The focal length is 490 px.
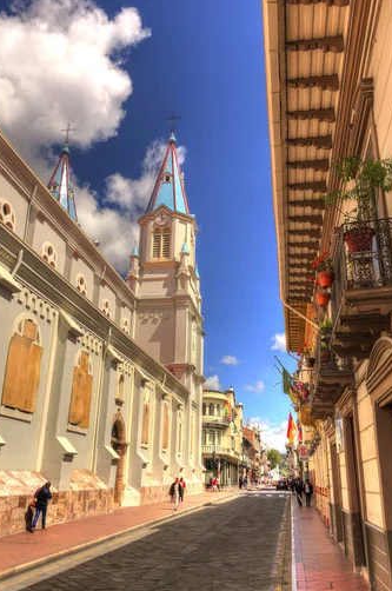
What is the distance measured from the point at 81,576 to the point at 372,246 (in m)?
8.06

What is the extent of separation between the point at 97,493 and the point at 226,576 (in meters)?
11.2

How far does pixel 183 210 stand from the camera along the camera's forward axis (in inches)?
1756

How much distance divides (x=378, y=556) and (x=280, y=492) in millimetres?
52048

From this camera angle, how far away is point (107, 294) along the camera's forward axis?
3111 cm

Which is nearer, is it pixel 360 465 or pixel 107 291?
pixel 360 465

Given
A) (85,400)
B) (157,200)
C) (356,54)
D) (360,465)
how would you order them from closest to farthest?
1. (356,54)
2. (360,465)
3. (85,400)
4. (157,200)

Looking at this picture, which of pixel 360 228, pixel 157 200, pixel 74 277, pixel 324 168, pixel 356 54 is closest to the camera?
pixel 360 228

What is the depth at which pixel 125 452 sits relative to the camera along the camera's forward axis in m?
26.3

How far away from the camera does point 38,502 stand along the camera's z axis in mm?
14050

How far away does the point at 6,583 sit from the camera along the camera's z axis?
8.55 m

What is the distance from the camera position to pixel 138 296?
40936 mm

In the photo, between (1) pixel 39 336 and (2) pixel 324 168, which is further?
(1) pixel 39 336

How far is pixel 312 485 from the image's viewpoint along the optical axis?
3370 centimetres

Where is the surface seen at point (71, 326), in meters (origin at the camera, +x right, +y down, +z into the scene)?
(-4.88, 1.22, 19.03)

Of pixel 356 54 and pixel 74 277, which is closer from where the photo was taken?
pixel 356 54

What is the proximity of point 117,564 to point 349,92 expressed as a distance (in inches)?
406

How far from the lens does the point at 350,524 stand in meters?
9.98

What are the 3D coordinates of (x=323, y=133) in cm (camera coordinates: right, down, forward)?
(247, -314, 942)

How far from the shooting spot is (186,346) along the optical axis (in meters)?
40.4

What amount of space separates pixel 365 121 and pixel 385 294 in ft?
10.1

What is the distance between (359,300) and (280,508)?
28.7 meters

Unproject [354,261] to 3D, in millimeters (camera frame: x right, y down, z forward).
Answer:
(1843, -389, 5629)
